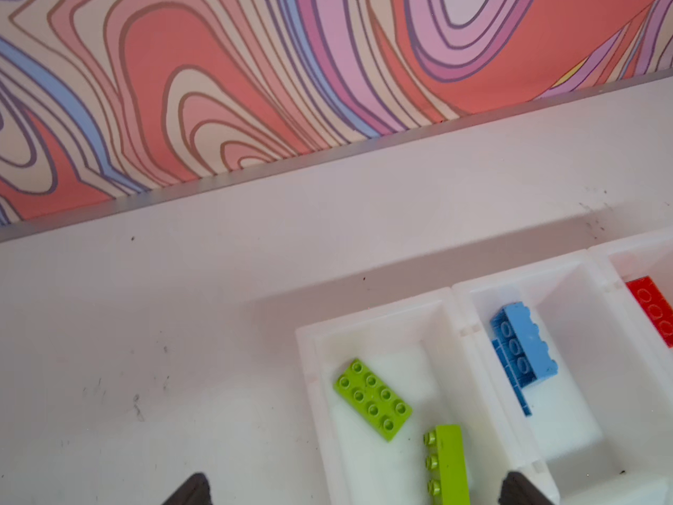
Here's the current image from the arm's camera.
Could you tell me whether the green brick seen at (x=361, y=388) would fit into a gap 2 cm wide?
No.
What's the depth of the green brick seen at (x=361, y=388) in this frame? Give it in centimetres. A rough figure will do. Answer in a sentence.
The range from the camera to the green brick seen at (x=361, y=388) is 30 cm.
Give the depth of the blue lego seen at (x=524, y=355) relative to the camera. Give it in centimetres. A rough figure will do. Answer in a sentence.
The z-distance from the camera to the blue lego seen at (x=524, y=355) is 31 cm.
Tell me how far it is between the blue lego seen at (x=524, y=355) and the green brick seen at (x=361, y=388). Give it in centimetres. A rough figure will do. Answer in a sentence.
The 3D distance between the blue lego seen at (x=524, y=355) and the green brick seen at (x=361, y=388) comes to 15 cm.
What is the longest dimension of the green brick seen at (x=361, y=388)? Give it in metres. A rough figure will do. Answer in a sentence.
The physical length of the green brick seen at (x=361, y=388) comes to roughly 0.06 m.
